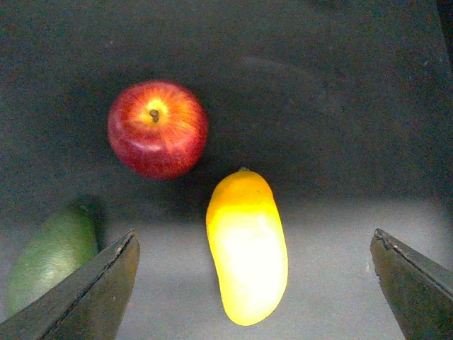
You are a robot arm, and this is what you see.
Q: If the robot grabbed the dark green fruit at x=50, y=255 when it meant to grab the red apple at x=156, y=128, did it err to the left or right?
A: left
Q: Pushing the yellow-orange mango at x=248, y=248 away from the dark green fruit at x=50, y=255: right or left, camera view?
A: right
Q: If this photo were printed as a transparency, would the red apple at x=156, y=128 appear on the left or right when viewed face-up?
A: left
